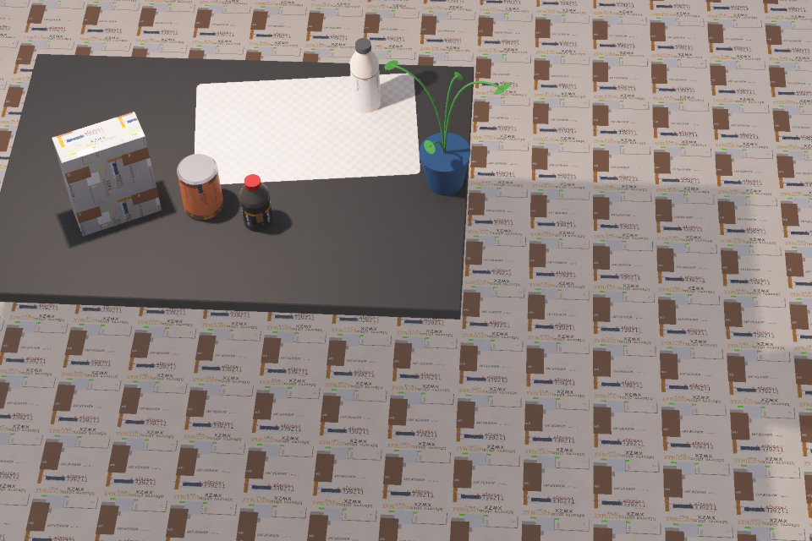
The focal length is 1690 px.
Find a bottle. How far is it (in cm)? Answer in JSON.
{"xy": [255, 204], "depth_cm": 306.1}
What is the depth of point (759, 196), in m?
4.20
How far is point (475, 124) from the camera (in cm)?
436.5
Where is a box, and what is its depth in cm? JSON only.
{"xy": [107, 173], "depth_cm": 302.8}
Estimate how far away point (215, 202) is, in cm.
311.8
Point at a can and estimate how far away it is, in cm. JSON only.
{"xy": [200, 186], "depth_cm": 306.4}
